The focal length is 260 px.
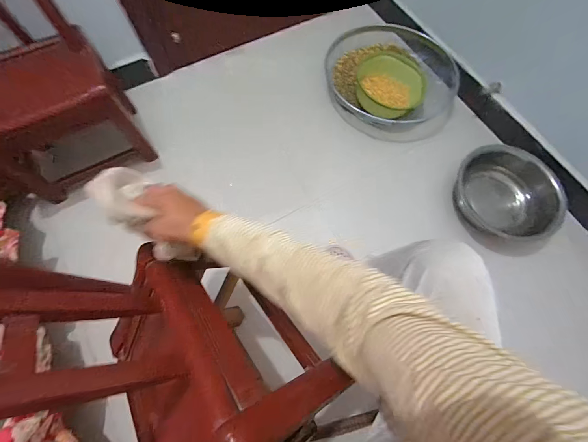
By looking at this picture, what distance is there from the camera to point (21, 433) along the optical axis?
0.49 meters

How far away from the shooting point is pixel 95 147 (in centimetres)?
100.2

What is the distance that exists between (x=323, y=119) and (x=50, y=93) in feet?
3.08

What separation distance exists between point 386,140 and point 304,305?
875mm

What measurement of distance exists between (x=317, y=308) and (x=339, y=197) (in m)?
0.94

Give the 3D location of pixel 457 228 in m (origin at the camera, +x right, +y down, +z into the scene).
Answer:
(0.572, 0.025, 0.922)

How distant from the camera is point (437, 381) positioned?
0.20 meters

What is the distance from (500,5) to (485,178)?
0.54 m

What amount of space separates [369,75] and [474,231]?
27.74 inches

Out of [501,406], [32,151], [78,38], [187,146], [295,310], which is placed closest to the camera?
[501,406]

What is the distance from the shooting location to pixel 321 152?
1184mm

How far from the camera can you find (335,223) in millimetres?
1225

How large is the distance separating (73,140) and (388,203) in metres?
1.19

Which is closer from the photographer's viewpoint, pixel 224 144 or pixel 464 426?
pixel 464 426

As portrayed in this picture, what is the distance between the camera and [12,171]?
829mm

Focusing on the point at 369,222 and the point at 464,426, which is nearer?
the point at 464,426

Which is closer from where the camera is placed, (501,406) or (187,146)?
(501,406)

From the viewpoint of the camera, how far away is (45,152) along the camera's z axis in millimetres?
890

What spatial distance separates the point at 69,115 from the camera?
35.20 inches

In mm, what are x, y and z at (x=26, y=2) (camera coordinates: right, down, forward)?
(-674, -551, 665)

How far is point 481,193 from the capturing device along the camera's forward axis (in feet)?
3.20

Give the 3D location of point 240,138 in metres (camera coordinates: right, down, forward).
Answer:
(-0.248, -0.386, 1.234)

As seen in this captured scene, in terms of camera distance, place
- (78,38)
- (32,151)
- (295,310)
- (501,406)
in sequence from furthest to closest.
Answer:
(32,151) > (78,38) > (295,310) > (501,406)
